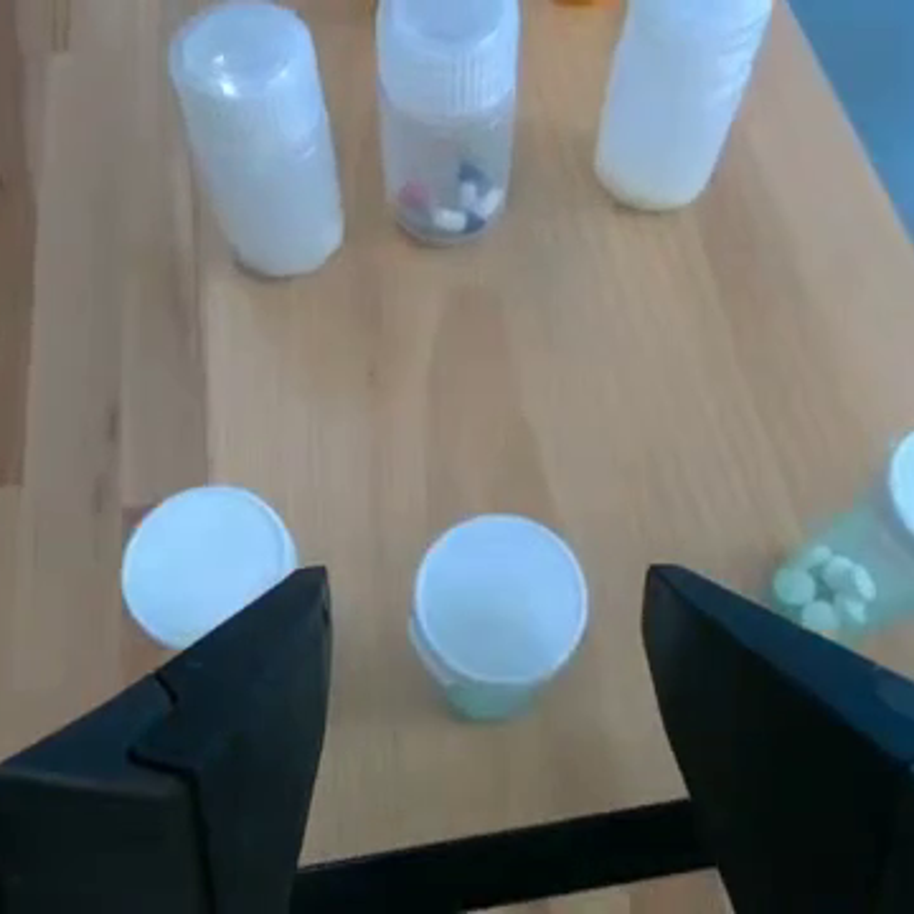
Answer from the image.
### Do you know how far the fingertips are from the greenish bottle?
1.3 centimetres

